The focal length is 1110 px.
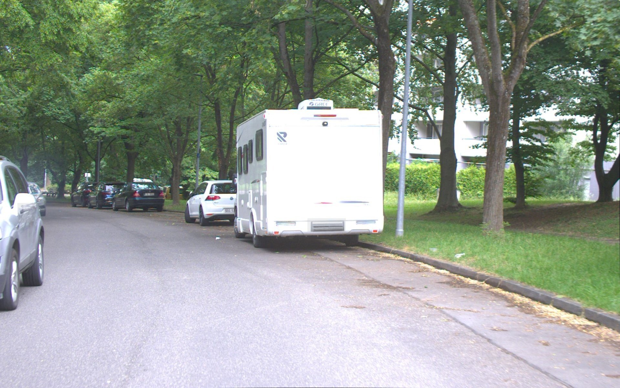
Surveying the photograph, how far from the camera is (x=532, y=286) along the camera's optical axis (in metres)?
14.0

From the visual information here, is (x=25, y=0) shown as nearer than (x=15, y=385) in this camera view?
No

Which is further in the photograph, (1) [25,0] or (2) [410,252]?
(1) [25,0]

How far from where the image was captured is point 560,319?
38.5ft

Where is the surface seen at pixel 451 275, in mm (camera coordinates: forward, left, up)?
(16910, -2189, -1291)

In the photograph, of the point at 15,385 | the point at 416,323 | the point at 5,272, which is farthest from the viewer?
the point at 5,272

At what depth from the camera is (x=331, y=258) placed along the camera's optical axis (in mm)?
20265

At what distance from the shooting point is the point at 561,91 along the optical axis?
34.3 m

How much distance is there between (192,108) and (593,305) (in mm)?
41075

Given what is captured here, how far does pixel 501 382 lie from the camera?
8272 millimetres

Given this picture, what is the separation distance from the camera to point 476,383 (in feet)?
26.7

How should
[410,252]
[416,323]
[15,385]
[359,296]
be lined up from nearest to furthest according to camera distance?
[15,385], [416,323], [359,296], [410,252]

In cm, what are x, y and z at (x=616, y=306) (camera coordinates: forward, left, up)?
(1138, -318, -118)

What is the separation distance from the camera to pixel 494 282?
49.8 ft

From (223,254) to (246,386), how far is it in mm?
13380

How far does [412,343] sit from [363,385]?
215 cm

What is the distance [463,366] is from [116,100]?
4653 cm

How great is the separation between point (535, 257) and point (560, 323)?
18.6 ft

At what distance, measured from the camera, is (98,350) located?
9865 mm

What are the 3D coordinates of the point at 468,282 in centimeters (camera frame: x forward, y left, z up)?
(1576, -229, -131)

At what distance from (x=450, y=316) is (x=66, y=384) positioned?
5051mm

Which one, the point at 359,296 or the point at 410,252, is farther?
the point at 410,252

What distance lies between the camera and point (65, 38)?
3662 cm
